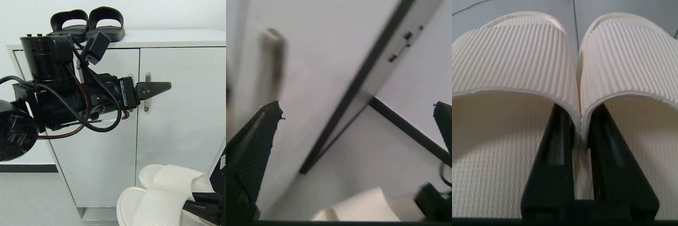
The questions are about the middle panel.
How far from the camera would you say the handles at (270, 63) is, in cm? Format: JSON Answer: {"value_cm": 20.1}
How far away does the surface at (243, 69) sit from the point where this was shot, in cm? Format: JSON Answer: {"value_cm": 17.2}
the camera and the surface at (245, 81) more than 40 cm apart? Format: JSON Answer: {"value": false}
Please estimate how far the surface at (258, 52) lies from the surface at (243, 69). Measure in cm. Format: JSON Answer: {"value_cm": 2.0}
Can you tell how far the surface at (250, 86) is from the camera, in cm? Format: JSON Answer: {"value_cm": 18.9}
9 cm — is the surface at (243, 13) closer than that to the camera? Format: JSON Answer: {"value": false}
